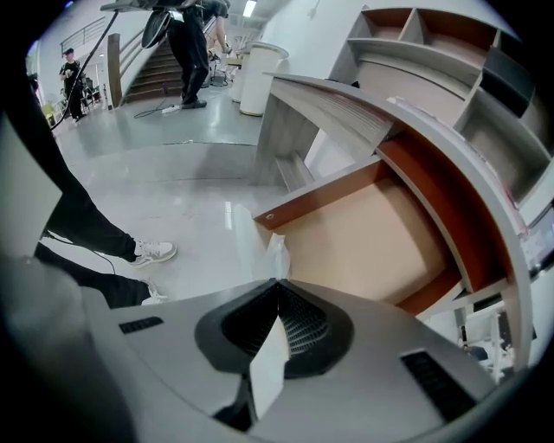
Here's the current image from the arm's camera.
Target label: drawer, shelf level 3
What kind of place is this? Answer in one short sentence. It is an indoor room with a shiny grey floor, a staircase and wooden furniture.
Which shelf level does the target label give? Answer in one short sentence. The target label gives shelf level 3.
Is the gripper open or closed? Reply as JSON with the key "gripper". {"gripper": "open"}
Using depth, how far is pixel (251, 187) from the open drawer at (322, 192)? 84.0 centimetres
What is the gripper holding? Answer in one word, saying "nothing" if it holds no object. nothing
